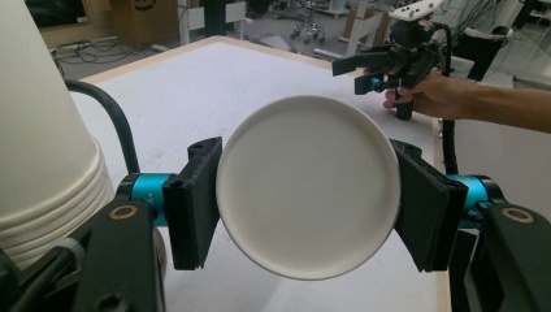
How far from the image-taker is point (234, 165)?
8.4 cm

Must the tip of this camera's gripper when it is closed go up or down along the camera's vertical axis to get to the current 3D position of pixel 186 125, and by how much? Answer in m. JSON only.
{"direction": "up", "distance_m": 0.046}

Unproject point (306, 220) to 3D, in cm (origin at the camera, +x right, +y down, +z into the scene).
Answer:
(0.9, 1.9, 8.2)

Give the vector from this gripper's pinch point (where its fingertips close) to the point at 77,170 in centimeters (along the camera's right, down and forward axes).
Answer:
(-10.2, 0.1, 1.7)

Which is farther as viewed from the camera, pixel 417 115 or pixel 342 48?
pixel 342 48

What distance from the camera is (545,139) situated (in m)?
1.672

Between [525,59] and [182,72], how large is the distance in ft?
12.043

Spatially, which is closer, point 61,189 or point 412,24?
point 61,189

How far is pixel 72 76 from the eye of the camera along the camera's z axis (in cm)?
182.9

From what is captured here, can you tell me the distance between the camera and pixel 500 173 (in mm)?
1332

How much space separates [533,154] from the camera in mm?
1512

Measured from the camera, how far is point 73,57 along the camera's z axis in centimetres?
206.8

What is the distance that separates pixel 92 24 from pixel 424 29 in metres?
2.760

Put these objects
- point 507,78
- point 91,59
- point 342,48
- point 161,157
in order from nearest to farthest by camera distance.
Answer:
point 161,157 < point 91,59 < point 507,78 < point 342,48

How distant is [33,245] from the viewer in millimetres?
121

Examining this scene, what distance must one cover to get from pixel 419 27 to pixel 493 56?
2419 millimetres

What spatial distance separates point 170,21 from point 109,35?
0.593 meters

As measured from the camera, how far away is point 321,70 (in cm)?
61.1

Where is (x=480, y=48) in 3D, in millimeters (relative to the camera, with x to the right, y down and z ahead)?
(1570, -811, 2127)

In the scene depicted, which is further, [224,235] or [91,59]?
[91,59]

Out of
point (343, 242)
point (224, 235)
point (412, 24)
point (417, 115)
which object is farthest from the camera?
point (417, 115)

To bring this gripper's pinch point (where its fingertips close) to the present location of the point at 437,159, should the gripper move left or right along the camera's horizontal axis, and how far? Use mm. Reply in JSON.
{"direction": "right", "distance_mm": 210}

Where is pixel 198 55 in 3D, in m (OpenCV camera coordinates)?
(-0.163, -0.213, 0.600)

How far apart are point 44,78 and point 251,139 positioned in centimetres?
9.2

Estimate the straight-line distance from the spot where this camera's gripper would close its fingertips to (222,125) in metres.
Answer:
0.285

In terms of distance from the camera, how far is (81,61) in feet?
6.649

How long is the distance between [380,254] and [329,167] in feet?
0.638
